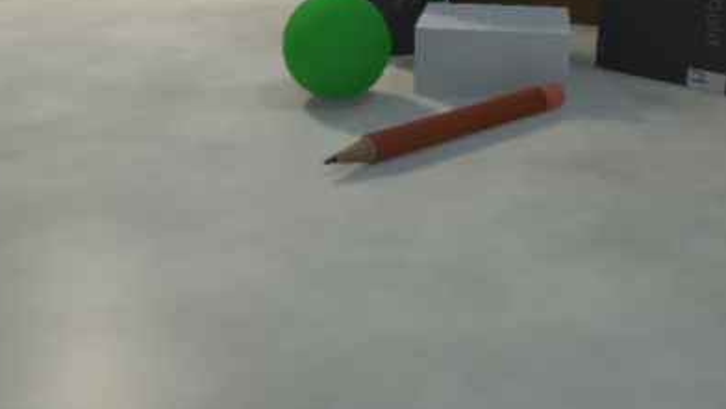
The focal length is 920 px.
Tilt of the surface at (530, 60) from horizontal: 90 degrees
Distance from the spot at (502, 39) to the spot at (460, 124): 7.0 cm
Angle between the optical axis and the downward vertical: 65 degrees
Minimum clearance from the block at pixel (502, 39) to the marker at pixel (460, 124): 0.4 cm
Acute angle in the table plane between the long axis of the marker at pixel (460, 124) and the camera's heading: 52 degrees
